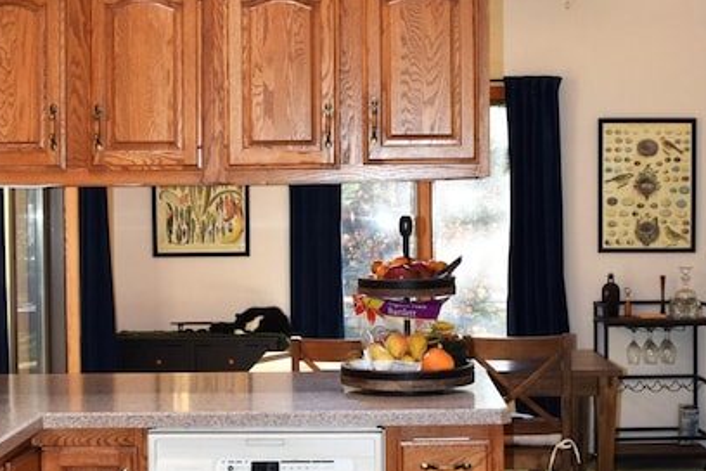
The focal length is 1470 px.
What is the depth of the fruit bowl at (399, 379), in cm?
419.5
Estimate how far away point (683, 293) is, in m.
8.18
